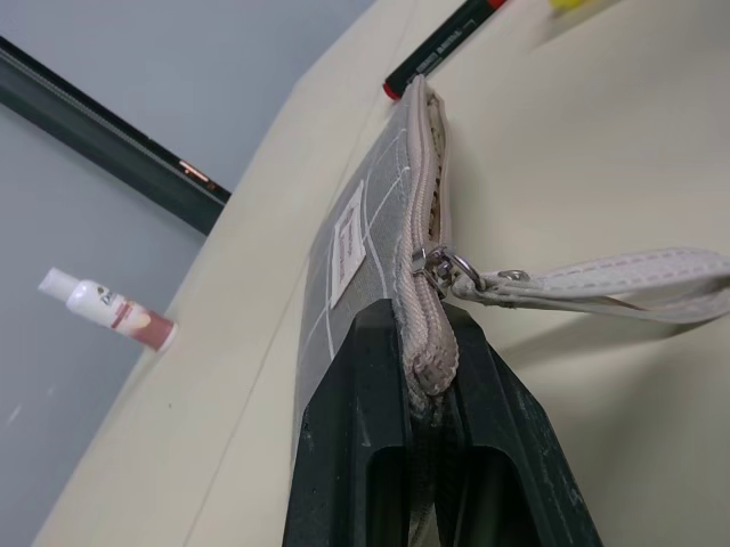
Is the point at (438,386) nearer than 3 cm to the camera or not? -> No
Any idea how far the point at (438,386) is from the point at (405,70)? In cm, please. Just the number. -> 32.7
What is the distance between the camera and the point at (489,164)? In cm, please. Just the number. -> 20.0
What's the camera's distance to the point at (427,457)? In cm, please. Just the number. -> 6.6
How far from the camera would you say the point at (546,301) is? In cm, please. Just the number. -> 8.5
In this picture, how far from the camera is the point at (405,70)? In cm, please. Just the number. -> 34.1
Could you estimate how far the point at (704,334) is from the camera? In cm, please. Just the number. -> 9.3
